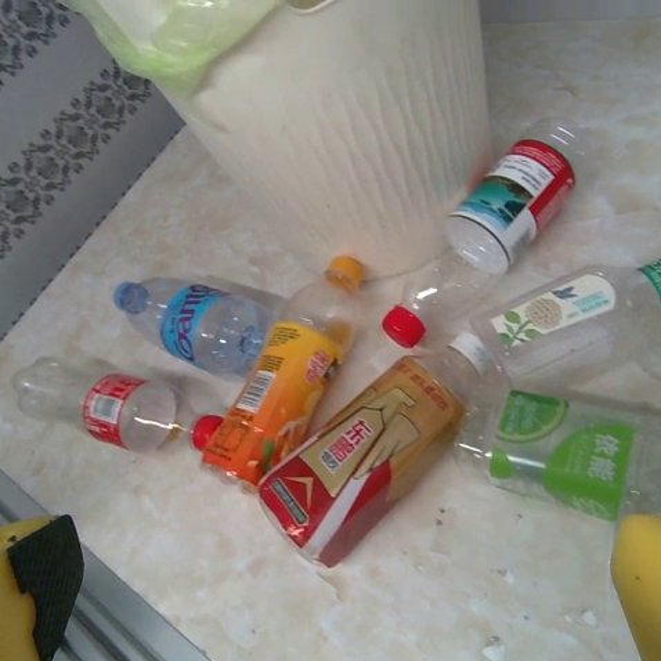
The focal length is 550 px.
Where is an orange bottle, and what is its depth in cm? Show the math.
Position in the image: (281, 380)
Opposite edges: (263, 352), (324, 386)
Span in the image = √((324 − 263)² + (386 − 352)²) = 70 px
Physical span ≈ 5.4 cm
Depth = focal length × physical span / span in the image = 550 × 5.4 / 70 = 42.4 cm
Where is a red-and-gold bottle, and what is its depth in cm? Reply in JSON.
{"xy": [357, 463], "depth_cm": 33.8}
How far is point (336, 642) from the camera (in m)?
0.348
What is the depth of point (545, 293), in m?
0.360
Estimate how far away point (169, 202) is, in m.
0.689
